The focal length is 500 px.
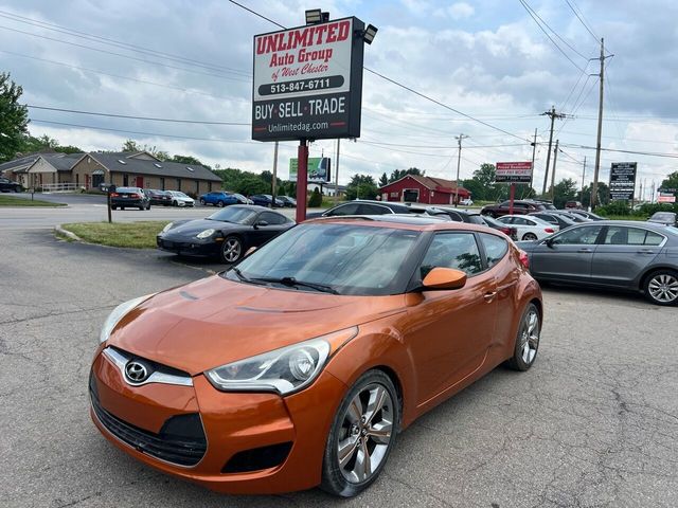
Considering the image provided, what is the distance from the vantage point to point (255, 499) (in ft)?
8.68

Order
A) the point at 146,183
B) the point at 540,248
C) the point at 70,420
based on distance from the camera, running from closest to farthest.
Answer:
1. the point at 70,420
2. the point at 540,248
3. the point at 146,183

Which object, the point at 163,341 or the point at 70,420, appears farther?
the point at 70,420

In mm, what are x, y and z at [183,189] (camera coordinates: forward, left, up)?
(73750, 22944, 9475)

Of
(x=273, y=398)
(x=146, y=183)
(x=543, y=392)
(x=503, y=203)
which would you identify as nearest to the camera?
(x=273, y=398)

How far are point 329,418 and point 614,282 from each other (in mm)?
8446

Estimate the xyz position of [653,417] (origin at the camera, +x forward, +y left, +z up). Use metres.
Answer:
(3.98, -2.51, -1.31)

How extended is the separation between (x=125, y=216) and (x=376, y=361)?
87.7ft

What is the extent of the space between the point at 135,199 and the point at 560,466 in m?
36.8

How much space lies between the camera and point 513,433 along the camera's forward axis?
3.58 meters

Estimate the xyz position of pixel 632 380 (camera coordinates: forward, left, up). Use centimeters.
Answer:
(483, -285, -123)

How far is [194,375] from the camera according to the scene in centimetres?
238

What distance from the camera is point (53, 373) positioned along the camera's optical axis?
4234 millimetres

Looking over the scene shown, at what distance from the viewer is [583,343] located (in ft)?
20.1

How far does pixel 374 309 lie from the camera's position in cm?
295

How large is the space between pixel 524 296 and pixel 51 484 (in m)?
4.03

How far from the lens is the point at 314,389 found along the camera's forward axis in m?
2.41

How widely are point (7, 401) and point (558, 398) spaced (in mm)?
4370

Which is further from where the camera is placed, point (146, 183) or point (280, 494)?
point (146, 183)

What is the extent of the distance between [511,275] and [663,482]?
2.03m

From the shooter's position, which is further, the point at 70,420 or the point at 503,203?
the point at 503,203

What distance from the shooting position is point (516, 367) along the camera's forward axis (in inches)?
191

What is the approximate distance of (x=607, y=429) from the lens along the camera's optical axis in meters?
3.74
